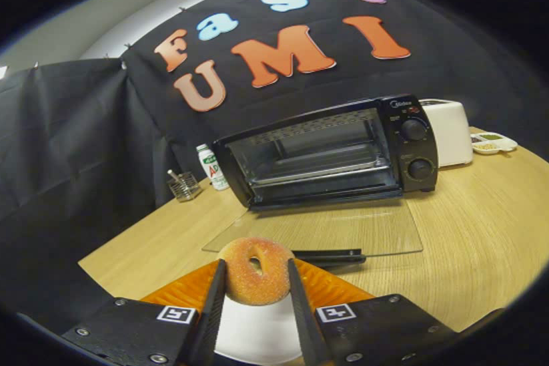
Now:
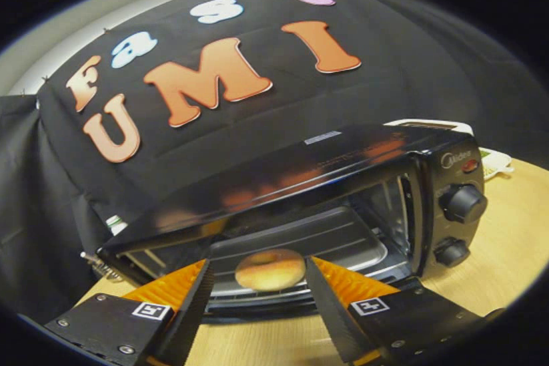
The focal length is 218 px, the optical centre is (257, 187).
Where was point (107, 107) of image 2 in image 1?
[198, 69]
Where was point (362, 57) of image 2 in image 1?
[411, 49]
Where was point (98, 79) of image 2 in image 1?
[187, 47]
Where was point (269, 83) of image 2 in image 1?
[333, 62]
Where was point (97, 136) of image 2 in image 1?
[186, 91]
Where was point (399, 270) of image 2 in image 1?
[381, 182]
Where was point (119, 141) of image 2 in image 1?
[207, 95]
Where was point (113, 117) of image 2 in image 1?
[203, 77]
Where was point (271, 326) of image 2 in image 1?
[301, 210]
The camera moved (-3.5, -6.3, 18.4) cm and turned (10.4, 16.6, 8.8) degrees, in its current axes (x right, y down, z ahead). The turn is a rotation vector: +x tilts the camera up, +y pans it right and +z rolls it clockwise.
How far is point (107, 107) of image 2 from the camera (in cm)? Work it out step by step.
In image 1: (198, 69)
Lens distortion: too large to triangulate
Depth by eye ~ 68.7 cm
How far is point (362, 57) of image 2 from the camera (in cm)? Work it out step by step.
In image 1: (411, 49)
Lens distortion: too large to triangulate
Depth by eye ~ 55.8 cm
